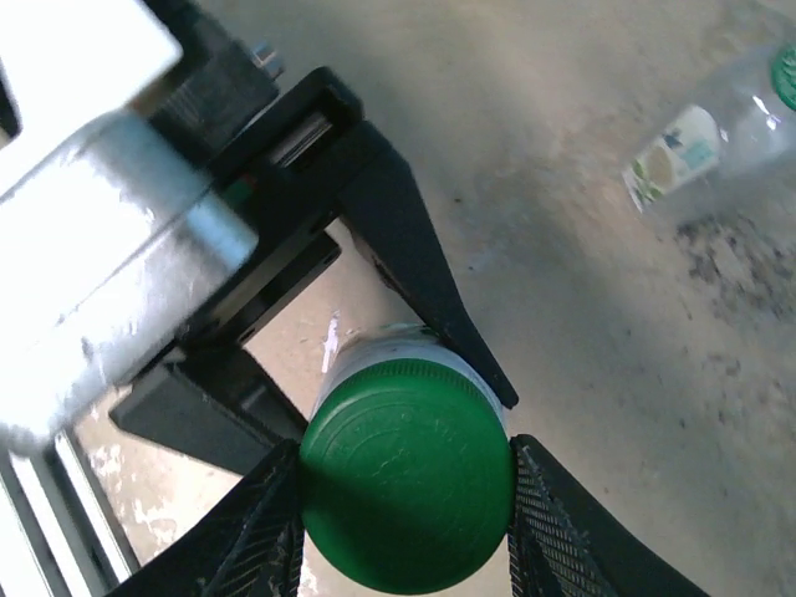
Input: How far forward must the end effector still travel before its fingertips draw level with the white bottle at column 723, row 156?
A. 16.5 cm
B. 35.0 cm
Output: A
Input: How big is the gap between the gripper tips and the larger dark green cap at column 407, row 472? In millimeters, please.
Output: 7 mm
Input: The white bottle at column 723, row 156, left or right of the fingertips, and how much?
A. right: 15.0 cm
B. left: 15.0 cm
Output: A
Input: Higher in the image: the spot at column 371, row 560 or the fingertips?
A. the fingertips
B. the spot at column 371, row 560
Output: A
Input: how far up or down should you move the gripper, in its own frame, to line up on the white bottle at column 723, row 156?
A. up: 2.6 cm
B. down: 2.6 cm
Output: A
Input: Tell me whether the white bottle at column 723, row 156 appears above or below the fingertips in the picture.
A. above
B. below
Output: A
